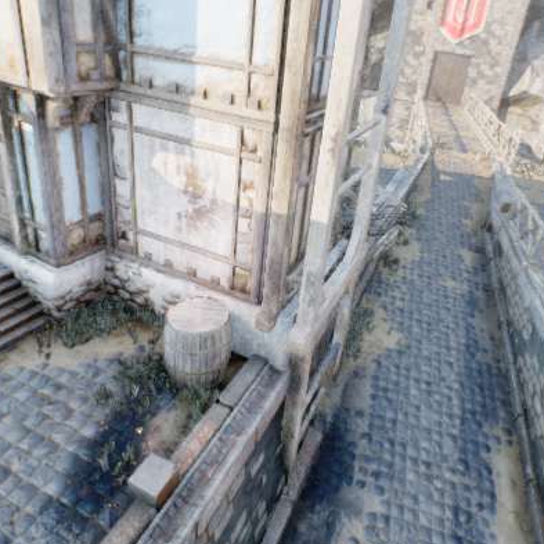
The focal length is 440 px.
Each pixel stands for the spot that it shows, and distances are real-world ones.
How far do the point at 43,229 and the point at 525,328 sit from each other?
10599 millimetres

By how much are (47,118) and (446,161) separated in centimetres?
1810

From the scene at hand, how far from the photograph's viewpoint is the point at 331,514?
8733mm

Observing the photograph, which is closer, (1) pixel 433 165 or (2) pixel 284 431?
(2) pixel 284 431

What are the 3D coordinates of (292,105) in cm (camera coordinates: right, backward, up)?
(27, -541, 212)

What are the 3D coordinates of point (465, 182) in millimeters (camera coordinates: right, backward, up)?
(8509, -18605, 3980)

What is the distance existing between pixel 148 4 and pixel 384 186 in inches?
459

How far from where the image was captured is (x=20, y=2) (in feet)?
17.8

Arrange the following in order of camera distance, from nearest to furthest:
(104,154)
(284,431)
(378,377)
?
(104,154) → (284,431) → (378,377)

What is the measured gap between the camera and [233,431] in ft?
21.3

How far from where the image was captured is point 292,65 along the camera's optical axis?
17.0 feet

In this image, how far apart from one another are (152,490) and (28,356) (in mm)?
3467

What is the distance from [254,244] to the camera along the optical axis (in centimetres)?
687

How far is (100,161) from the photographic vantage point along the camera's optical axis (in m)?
7.57

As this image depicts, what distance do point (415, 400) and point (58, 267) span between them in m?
8.07

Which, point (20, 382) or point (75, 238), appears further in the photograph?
point (75, 238)

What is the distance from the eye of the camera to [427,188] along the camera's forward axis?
1800 centimetres

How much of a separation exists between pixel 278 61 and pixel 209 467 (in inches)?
206

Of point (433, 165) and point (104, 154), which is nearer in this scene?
point (104, 154)

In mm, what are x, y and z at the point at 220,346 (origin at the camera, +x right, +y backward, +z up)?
(-731, -6716, -1052)

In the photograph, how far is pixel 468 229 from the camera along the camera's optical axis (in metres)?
15.9

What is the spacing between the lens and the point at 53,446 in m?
6.13

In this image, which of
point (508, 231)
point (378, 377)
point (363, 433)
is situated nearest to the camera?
point (363, 433)
